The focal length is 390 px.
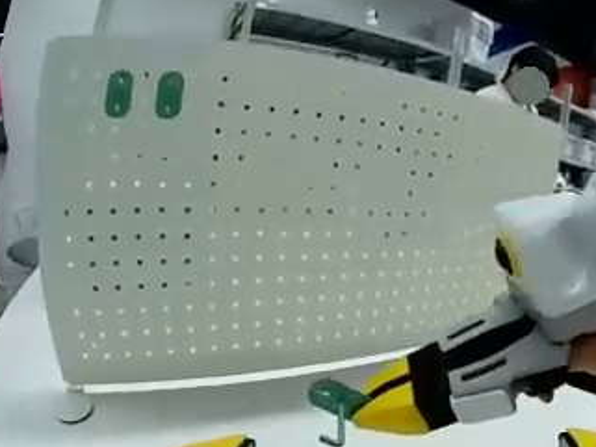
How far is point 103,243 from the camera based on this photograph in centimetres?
36.1

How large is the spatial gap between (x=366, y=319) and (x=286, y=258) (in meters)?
0.139

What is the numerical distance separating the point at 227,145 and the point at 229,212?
67 millimetres

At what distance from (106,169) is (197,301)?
0.165 meters

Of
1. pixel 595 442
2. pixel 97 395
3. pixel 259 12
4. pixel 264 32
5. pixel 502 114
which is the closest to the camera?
pixel 595 442

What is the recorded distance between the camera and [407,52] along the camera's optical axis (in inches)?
107.35

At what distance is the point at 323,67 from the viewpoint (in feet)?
1.278

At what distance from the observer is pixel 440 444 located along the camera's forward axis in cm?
33.3

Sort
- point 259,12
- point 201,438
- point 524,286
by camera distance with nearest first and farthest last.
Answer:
point 524,286 → point 201,438 → point 259,12

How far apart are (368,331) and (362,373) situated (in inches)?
2.21

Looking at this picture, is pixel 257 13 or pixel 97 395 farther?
pixel 257 13

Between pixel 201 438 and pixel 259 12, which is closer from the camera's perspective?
pixel 201 438

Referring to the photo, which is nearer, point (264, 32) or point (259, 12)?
point (259, 12)

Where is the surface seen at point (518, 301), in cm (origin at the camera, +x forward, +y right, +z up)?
(20.3, 13.0, -4.6)

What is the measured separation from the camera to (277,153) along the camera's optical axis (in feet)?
1.306

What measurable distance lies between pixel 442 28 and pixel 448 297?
2999mm

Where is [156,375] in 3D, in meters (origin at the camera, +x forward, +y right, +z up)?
(0.408, -0.171, -0.165)

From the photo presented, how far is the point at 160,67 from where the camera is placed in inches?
13.41

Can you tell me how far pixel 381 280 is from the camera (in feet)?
1.552

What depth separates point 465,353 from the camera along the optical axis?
21.0 centimetres

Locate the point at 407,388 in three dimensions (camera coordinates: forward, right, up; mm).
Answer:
(200, 58, -93)

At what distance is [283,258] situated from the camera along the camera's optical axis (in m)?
0.426

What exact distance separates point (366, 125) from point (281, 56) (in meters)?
0.122
